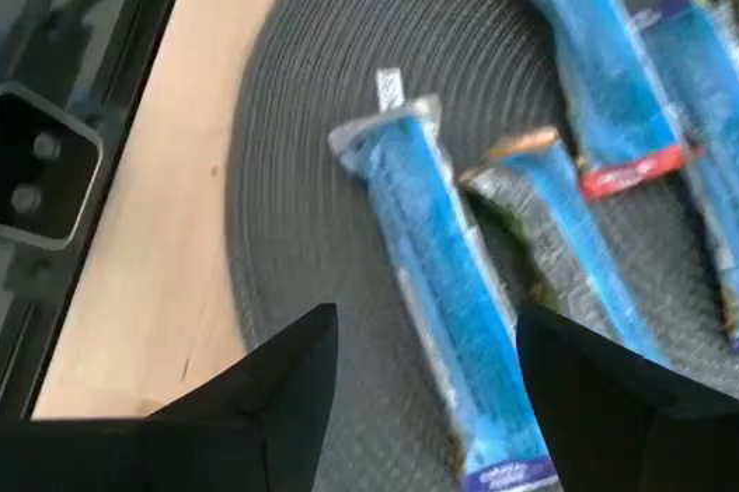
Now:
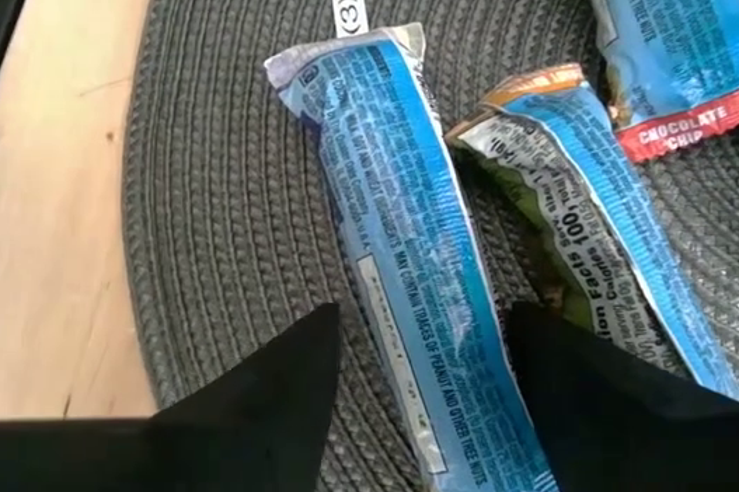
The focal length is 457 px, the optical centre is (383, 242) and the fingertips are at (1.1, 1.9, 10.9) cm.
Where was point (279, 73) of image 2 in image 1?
[338, 144]
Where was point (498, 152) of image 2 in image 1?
[496, 192]
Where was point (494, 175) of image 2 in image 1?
[492, 209]
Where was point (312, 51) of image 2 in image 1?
[359, 127]
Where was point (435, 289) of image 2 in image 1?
[451, 287]
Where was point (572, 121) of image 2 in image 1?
[547, 171]
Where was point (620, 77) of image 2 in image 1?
[582, 139]
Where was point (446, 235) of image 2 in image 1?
[456, 251]
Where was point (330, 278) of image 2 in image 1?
[376, 281]
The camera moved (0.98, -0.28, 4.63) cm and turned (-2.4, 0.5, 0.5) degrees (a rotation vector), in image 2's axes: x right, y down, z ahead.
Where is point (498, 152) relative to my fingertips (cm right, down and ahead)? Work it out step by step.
In image 1: (496, 192)
Lens distortion: small
Corrected for the turn = (496, 192) rotated by (2.4, -0.5, -0.5) degrees = (492, 172)
Disparity in y = 172 - 152 = 20 px
Pixels from centre = 172 - 242 = -70 px
Depth = (focal length × move down - pixels from centre × move ahead) / disparity = (457 × (-0.28) - (-70) × 4.63) / 20 = (-127.96 - (-324.1)) / 20 = 196.14 / 20 = 9.8 cm
Right of the camera = (x - centre x) × depth / focal length = (498 - 383) × 9.8 / 457 = 2.5 cm
Down from the camera = (y - centre y) × depth / focal length = (152 - 242) × 9.8 / 457 = -1.9 cm
From the fingertips = (right, down, depth) - fingertips = (2.5, -1.9, 9.8) - (1.1, 1.9, 10.9) = (1.4, -3.8, -1.1) cm
Would the fingertips close on that exact spot? no
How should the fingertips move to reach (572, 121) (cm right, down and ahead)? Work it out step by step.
In image 1: (547, 171)
Lens distortion: small
Corrected for the turn = (547, 171) rotated by (2.4, -0.5, -0.5) degrees = (543, 150)
Disparity in x = 543 - 572 = -29 px
Pixels from centre = 543 - 383 = 160 px
Depth = (focal length × move right - pixels from centre × move ahead) / disparity = (457 × 0.98 - 160 × 4.63) / (-29) = (447.86 - 740.8) / (-29) = -292.94 / (-29) = 10.1 cm
Right of the camera = (x - centre x) × depth / focal length = (572 - 383) × 10.1 / 457 = 4.2 cm
Down from the camera = (y - centre y) × depth / focal length = (121 - 242) × 10.1 / 457 = -2.7 cm
From the fingertips = (right, down, depth) - fingertips = (4.2, -2.7, 10.1) - (1.1, 1.9, 10.9) = (3.1, -4.6, -0.8) cm
Would the fingertips close on that exact spot? no
